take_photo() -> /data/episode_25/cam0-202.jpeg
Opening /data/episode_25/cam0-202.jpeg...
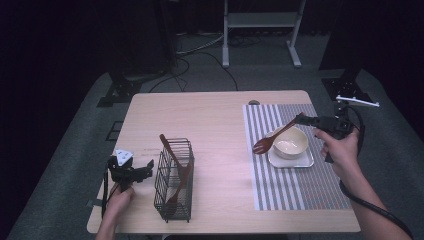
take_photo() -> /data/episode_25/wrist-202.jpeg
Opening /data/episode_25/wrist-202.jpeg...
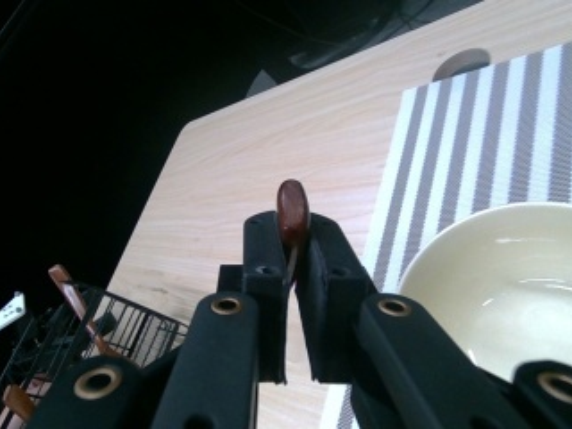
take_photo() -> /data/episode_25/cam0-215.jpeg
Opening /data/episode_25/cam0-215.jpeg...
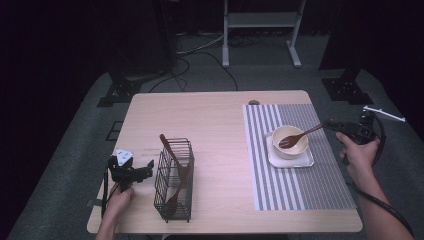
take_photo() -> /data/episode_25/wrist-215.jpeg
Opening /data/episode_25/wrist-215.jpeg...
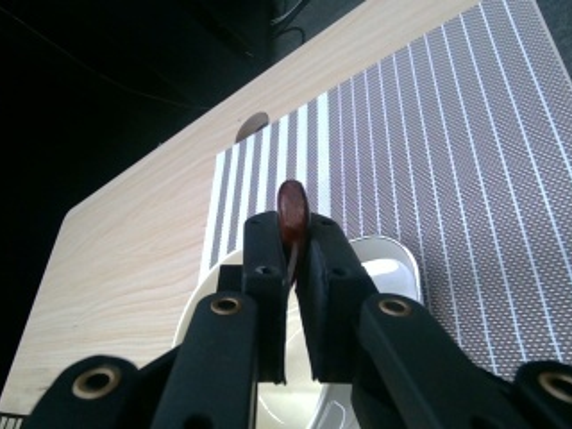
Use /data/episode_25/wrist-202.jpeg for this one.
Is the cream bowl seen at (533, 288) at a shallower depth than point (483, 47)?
Yes.
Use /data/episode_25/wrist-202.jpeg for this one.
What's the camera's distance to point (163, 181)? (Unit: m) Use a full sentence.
Point (163, 181) sits 0.719 m from the camera.
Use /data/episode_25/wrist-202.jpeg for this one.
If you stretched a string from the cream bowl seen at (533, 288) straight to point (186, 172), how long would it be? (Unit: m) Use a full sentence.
The direct distance between the cream bowl seen at (533, 288) and point (186, 172) works out to 0.546 m.
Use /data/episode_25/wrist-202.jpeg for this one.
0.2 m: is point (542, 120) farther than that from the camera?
Yes.
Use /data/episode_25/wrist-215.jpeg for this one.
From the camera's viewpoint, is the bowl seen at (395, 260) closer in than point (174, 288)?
Yes.
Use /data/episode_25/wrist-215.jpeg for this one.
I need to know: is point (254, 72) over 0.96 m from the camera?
Yes.
